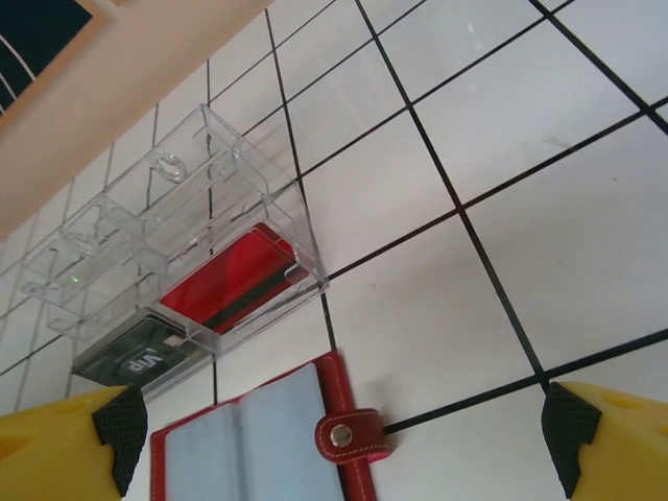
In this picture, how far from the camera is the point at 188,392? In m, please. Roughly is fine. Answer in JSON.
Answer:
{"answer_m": 0.30}
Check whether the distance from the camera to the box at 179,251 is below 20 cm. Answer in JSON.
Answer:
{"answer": false}
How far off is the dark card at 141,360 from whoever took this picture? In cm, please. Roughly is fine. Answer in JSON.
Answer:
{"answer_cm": 29}
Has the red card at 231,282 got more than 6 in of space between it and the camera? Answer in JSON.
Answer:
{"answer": true}
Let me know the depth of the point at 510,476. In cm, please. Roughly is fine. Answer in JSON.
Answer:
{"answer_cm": 17}
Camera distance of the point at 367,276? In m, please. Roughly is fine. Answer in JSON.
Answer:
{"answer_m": 0.25}
